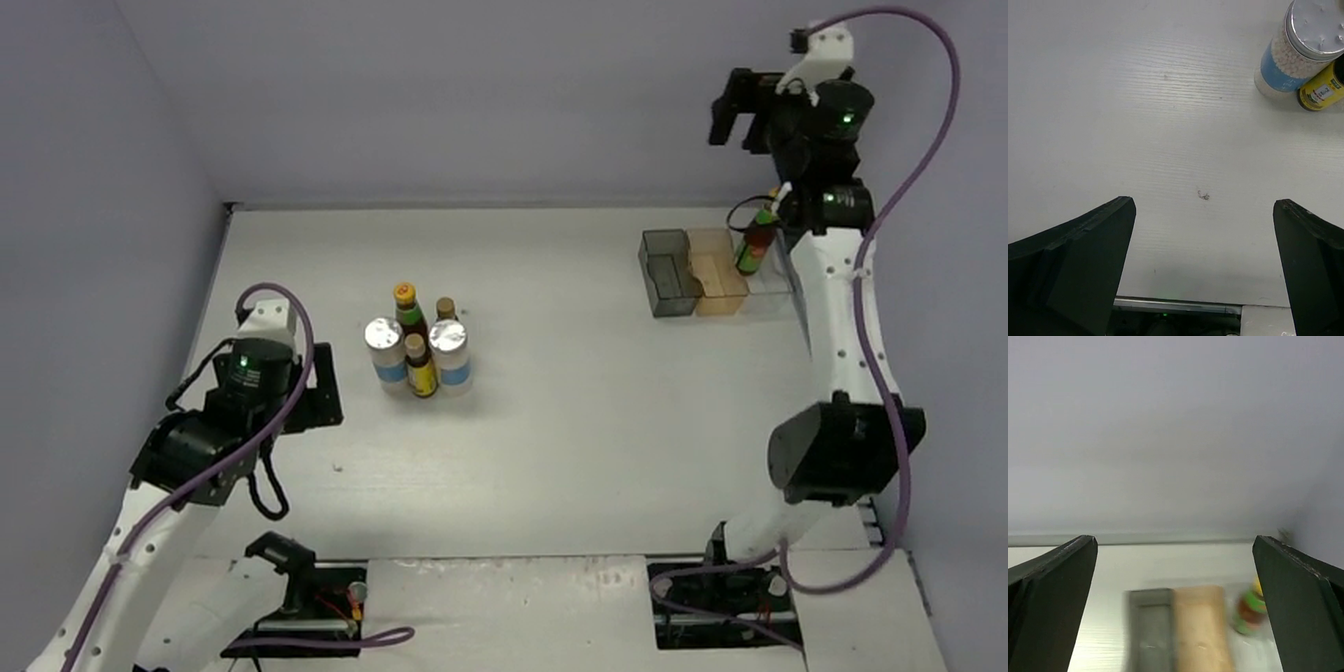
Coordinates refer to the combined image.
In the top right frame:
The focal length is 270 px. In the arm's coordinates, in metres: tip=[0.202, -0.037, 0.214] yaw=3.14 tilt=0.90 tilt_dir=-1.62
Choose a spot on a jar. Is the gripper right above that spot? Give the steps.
Jar: pixel (1307, 45)
Where the gripper would land: (1200, 188)
Gap right in the picture ≈ 0.080 m
Gap up in the picture ≈ 0.114 m
Picture right, in the arm's axes = (cos(yaw), sin(yaw)) = (cos(3.14), sin(3.14)) = (-1.000, 0.002)
Picture up, in the arm's axes = (-sin(yaw), cos(yaw)) = (-0.002, -1.000)
Move = gap right · picture right + gap up · picture up = 0.080 · (-1.000, 0.002) + 0.114 · (-0.002, -1.000) = (-0.080, -0.114) m
Goal = tip + move = (0.202, -0.037) + (-0.080, -0.114) = (0.122, -0.151) m
Length of the move = √((-0.080)² + (-0.114)²) = 0.139 m
Lined up (within 0.02 m)? 0.139 ≥ 0.02, so no
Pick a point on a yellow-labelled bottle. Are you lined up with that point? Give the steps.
Yellow-labelled bottle: pixel (1342, 73)
Where the gripper would land: (1200, 188)
Gap right in the picture ≈ 0.129 m
Gap up in the picture ≈ 0.109 m
Picture right, in the arm's axes = (cos(yaw), sin(yaw)) = (cos(3.14), sin(3.14)) = (-1.000, 0.002)
Picture up, in the arm's axes = (-sin(yaw), cos(yaw)) = (-0.002, -1.000)
Move = gap right · picture right + gap up · picture up = 0.129 · (-1.000, 0.002) + 0.109 · (-0.002, -1.000) = (-0.129, -0.109) m
Goal = tip + move = (0.202, -0.037) + (-0.129, -0.109) = (0.073, -0.146) m
Length of the move = √((-0.129)² + (-0.109)²) = 0.169 m
Lined up (within 0.02 m)? 0.169 ≥ 0.02, so no
